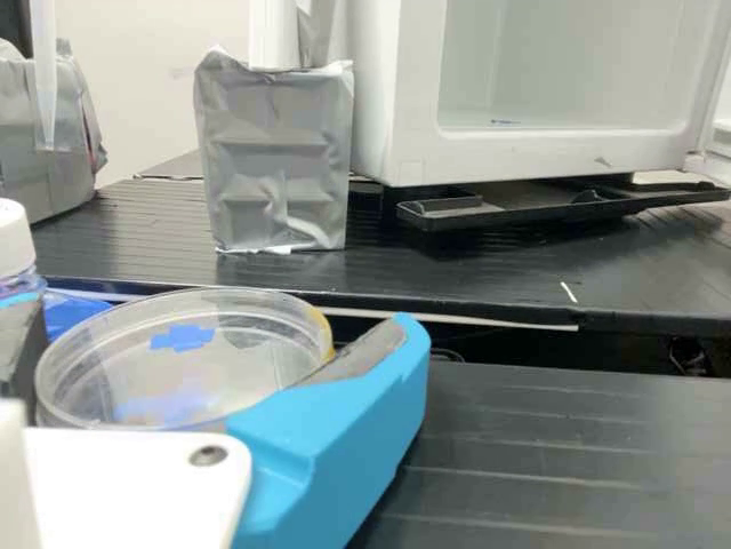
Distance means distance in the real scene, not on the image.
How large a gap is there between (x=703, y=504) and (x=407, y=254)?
0.225m

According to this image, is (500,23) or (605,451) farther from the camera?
(500,23)

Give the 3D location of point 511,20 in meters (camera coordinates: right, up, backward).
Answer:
(0.171, 0.310, -0.613)

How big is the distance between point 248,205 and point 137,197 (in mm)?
199

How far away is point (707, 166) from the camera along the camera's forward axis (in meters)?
0.436

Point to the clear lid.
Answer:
(244, 349)

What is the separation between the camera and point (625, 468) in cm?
14.3

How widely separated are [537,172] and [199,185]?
0.336 m

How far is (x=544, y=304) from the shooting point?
0.266 m

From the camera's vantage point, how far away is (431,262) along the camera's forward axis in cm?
32.2

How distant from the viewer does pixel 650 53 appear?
0.467 metres

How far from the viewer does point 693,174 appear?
478mm

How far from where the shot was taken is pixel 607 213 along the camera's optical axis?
379 mm

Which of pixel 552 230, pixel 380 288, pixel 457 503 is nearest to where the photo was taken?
pixel 457 503

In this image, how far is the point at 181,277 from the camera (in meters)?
0.296

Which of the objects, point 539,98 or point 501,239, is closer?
point 501,239

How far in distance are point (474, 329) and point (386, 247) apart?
0.329ft

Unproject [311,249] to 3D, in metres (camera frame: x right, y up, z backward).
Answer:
(-0.041, 0.016, -0.340)

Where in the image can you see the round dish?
(327, 327)
